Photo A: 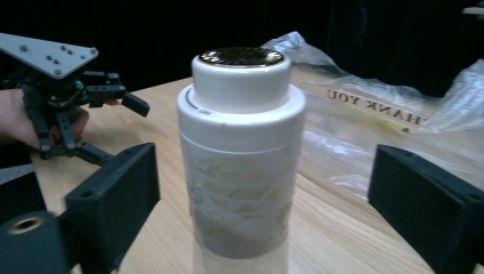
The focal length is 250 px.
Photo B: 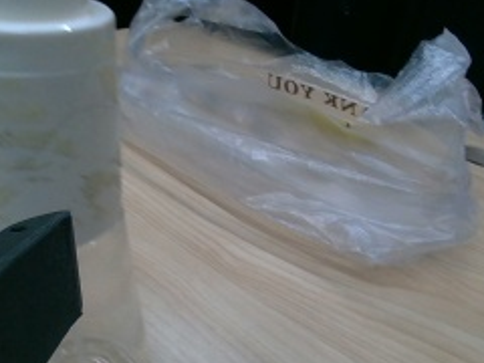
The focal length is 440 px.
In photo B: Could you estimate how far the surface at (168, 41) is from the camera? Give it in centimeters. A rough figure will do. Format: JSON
{"result_cm": 47}
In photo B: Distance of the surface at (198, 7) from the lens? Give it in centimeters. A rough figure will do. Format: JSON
{"result_cm": 39}
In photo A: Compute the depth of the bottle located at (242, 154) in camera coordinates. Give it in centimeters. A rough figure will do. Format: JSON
{"result_cm": 7}
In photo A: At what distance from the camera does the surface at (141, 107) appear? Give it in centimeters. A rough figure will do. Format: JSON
{"result_cm": 35}
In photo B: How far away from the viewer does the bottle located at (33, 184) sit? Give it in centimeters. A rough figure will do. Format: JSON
{"result_cm": 11}
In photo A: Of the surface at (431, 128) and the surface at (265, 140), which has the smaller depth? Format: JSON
{"result": "surface at (265, 140)"}
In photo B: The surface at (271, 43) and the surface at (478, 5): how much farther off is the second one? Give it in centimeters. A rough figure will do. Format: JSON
{"result_cm": 130}
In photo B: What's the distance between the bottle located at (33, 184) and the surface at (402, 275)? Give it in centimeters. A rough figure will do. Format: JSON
{"result_cm": 25}
